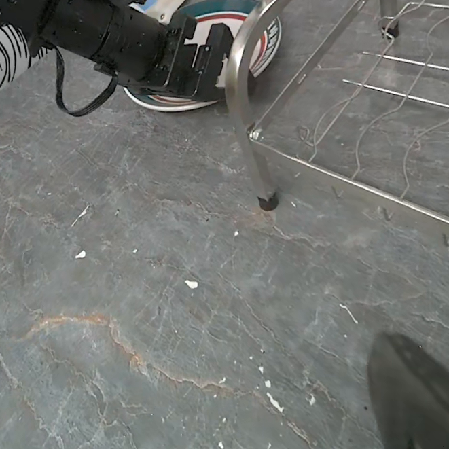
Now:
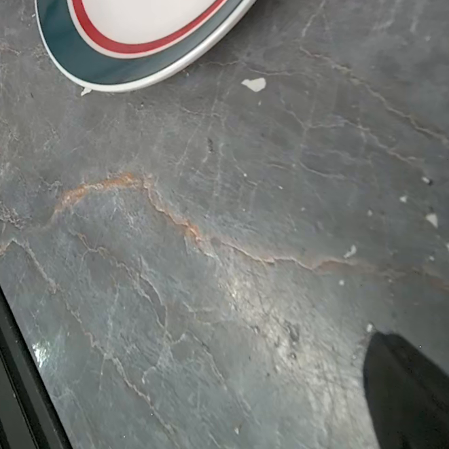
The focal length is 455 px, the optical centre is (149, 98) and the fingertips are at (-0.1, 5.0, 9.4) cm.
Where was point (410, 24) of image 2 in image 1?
[268, 278]
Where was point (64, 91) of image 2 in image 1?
[62, 251]
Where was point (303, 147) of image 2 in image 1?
[209, 323]
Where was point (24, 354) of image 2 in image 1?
out of view
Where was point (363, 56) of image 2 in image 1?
[246, 286]
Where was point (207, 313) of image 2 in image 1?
[134, 408]
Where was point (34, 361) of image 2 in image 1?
out of view
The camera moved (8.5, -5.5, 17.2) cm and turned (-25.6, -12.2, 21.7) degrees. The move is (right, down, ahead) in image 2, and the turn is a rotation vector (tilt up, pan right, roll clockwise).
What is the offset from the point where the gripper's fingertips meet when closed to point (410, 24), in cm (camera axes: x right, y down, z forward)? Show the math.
Match in image 1: (268, 278)
Lens distortion: small, but non-square pixels can throw off triangulation
Depth ≈ 15.5 cm
Right of the camera = (x - centre x) * depth / focal length = (410 - 149) * 15.5 / 455 = 8.9 cm
Down from the camera = (y - centre y) * depth / focal length = (24 - 98) * 15.5 / 455 = -2.5 cm
From the fingertips = (right, down, depth) - fingertips = (8.9, -2.5, 15.5) - (-0.1, 5.0, 9.4) = (9.0, -7.5, 6.1) cm
If I closed now, would that point be between the fingertips? no
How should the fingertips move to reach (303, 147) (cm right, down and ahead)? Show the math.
Match in image 1: (209, 323)
Lens distortion: small, but non-square pixels can throw off triangulation
Depth ≈ 17.3 cm
Right of the camera ≈ 5.9 cm
Down from the camera ≈ 1.7 cm
From the fingertips = (right, down, depth) - fingertips = (5.9, 1.7, 17.3) - (-0.1, 5.0, 9.4) = (6.0, -3.3, 7.9) cm
If I closed now, would that point be between the fingertips? no
